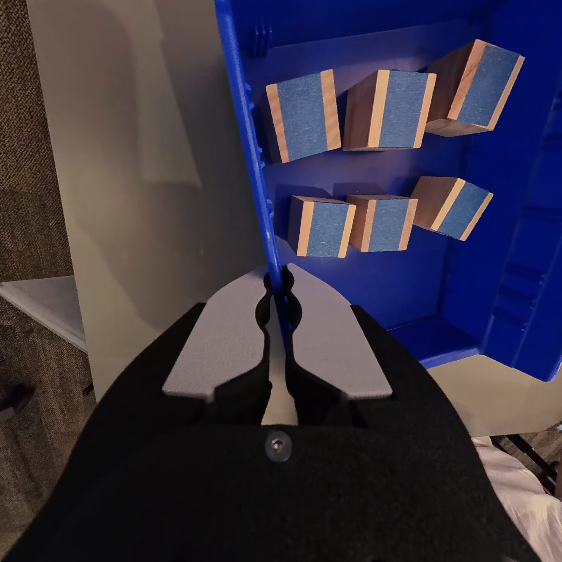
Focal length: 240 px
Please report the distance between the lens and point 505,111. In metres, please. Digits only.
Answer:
0.171
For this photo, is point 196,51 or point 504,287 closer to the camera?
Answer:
point 196,51
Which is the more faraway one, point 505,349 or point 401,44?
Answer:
point 505,349
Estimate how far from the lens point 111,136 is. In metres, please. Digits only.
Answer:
0.155
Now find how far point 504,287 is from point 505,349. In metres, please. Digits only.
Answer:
0.060
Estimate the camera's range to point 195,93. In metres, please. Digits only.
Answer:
0.154
